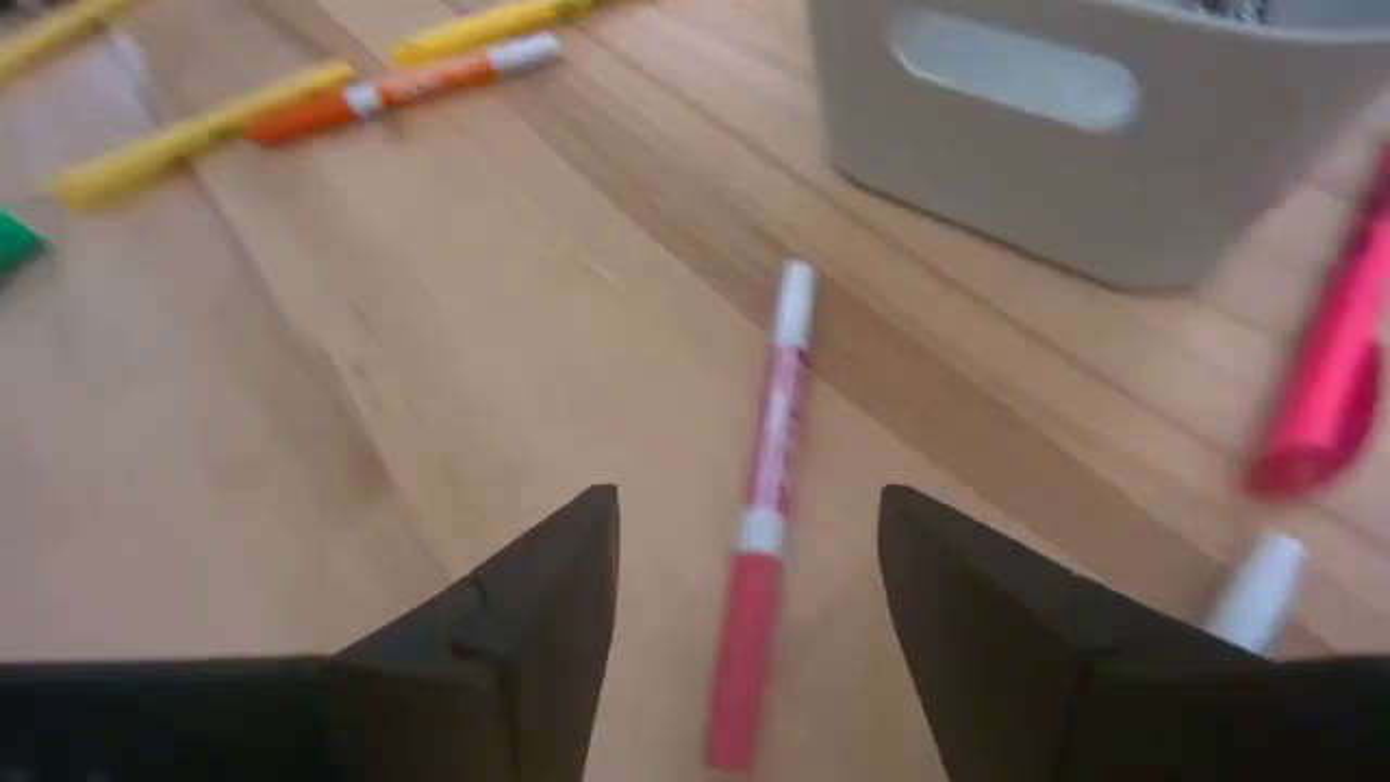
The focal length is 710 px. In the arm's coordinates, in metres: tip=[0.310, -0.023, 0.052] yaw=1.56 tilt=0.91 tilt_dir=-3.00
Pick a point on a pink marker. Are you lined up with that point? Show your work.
Pink marker: pixel (1325, 370)
Going straight down, the gripper lands at: (789, 619)
Error right in the picture: about 0.130 m
Error up in the picture: about 0.050 m
Picture right, in the arm's axes = (cos(yaw), sin(yaw)) = (cos(1.56), sin(1.56)) = (0.011, 1.000)
Picture up, in the arm's axes = (-sin(yaw), cos(yaw)) = (-1.000, 0.011)
Move = error right * picture right + error up * picture up = 0.130 * (0.011, 1.000) + 0.050 * (-1.000, 0.011) = (-0.049, 0.131) m
Target = tip + move = (0.310, -0.023) + (-0.049, 0.131) = (0.261, 0.108) m
Length of the move = sqrt((-0.049)^2 + 0.131^2) = 0.140 m
Lined up (within 0.02 m)? 0.140 >= 0.02, so no
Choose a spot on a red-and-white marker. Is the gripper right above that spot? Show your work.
Red-and-white marker: pixel (761, 533)
Going straight down, the gripper lands at: (789, 619)
Error right in the picture: about -0.005 m
Error up in the picture: about 0.018 m
Picture right, in the arm's axes = (cos(yaw), sin(yaw)) = (cos(1.56), sin(1.56)) = (0.011, 1.000)
Picture up, in the arm's axes = (-sin(yaw), cos(yaw)) = (-1.000, 0.011)
Move = error right * picture right + error up * picture up = -0.005 * (0.011, 1.000) + 0.018 * (-1.000, 0.011) = (-0.018, -0.005) m
Target = tip + move = (0.310, -0.023) + (-0.018, -0.005) = (0.292, -0.028) m
Length of the move = sqrt((-0.018)^2 + (-0.005)^2) = 0.019 m
Lined up (within 0.02 m)? 0.019 < 0.02, so yes
